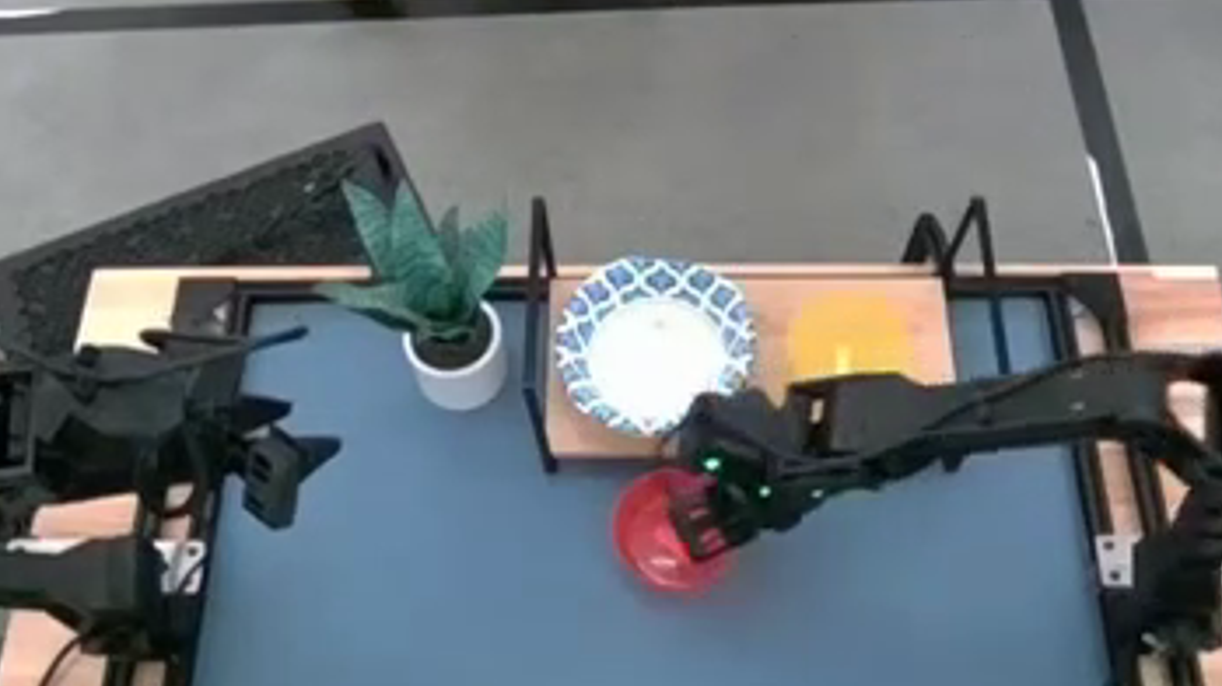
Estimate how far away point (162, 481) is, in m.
0.749
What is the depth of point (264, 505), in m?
0.746
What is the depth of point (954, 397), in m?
0.749
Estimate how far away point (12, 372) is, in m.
0.686
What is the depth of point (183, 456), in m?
0.752
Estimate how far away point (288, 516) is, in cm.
75.6
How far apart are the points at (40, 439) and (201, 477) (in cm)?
12.3
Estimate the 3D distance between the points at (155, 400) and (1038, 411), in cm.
54.5
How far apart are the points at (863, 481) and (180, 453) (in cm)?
46.6
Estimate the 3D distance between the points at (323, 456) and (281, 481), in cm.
9.2
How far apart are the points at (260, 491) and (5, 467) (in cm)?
15.1
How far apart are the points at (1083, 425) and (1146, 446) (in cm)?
4.1
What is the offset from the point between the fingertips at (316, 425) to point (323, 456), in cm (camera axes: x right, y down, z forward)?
1.6, 2.4, -3.6
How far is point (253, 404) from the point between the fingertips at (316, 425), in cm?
4.9
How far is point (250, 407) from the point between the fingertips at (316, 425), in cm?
5.1
